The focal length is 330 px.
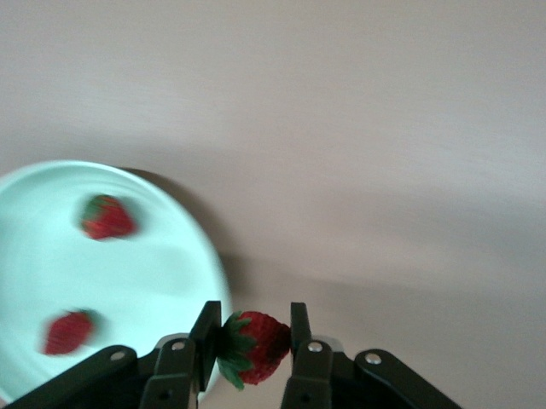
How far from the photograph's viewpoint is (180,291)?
9.36 inches

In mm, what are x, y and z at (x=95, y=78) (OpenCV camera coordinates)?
(-126, -91, 230)

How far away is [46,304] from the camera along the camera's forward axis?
0.821 ft

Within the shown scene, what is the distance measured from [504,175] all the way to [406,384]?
177 mm

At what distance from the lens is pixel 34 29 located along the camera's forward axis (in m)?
0.23

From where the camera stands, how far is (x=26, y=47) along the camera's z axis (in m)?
0.23

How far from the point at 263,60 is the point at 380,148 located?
0.10m

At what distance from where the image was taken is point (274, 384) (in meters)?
0.25

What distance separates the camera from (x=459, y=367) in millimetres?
233

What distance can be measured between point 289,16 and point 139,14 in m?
0.10

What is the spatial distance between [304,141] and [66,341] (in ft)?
0.71

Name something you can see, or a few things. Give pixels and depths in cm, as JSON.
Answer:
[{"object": "pale mint-green plate", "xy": [163, 265], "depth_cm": 23.7}, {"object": "strawberry", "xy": [258, 346], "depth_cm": 13.8}]

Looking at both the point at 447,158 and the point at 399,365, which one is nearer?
the point at 399,365

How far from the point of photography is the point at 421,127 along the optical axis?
0.705ft

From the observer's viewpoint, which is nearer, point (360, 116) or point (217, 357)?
point (217, 357)

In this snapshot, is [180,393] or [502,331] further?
[502,331]

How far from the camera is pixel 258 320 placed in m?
0.14

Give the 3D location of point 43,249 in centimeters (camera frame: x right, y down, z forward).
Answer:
(-17.4, 3.1, 24.5)
